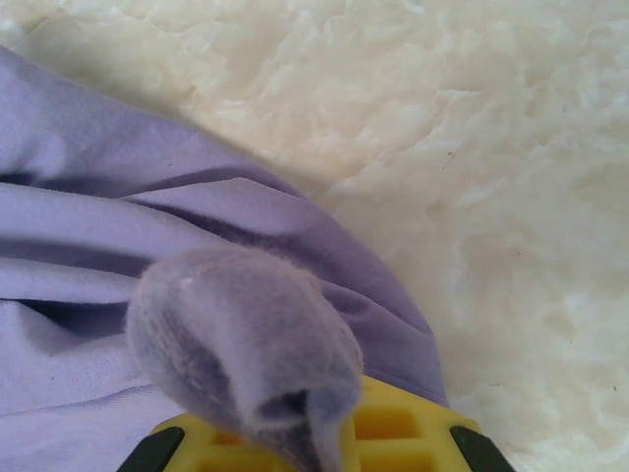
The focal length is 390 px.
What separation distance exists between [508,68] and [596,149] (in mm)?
62

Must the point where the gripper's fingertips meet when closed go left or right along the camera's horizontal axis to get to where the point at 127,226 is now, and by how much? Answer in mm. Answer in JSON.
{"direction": "left", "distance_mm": 95}

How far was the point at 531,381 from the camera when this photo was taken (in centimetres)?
17.9

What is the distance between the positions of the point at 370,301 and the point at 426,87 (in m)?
0.12

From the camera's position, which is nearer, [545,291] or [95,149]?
[545,291]

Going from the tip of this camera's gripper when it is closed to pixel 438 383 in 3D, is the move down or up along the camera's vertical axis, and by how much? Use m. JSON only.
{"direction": "down", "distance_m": 0.030}

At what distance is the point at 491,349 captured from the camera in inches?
7.28

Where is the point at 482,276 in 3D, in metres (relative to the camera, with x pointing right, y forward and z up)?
(0.083, 0.192, -0.018)

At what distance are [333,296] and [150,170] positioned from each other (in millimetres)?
126

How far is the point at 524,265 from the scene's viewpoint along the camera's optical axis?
189mm

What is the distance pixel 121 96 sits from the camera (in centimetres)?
25.1

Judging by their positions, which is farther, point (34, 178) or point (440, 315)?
point (34, 178)

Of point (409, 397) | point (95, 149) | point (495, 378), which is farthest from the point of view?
point (95, 149)

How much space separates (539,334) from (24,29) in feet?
1.26

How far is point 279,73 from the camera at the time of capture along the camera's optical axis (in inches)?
9.16

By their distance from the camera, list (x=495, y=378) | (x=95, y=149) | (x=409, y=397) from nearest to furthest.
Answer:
1. (x=409, y=397)
2. (x=495, y=378)
3. (x=95, y=149)

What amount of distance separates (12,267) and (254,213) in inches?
4.80

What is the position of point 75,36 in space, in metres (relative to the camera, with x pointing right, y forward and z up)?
(-0.167, 0.267, 0.142)

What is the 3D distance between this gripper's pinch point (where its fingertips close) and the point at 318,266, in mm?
104

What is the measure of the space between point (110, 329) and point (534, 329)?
0.688 ft

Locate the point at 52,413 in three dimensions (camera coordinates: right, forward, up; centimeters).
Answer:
(-13.2, 19.2, -8.7)

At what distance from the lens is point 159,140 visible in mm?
218

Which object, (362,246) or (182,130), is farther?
(182,130)

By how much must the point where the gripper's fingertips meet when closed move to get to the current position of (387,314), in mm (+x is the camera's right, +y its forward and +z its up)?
(33, 85, 1)

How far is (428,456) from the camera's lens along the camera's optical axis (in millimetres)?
58

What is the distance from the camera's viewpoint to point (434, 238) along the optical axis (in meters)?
0.20

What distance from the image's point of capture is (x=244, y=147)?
0.23 meters
